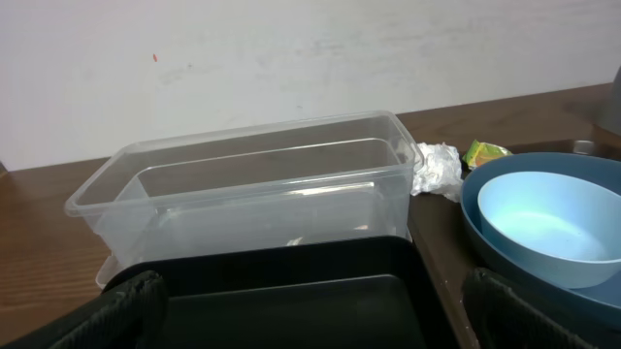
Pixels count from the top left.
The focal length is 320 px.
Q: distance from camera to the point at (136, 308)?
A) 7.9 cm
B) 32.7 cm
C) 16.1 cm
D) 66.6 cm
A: A)
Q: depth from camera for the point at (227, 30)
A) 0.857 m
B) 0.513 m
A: B)
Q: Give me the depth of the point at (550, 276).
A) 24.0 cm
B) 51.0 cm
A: A)
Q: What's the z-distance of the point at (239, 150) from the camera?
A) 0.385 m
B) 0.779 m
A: A)
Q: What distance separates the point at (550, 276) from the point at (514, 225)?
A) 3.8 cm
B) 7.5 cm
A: B)
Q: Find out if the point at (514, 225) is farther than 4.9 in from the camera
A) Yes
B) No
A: A)
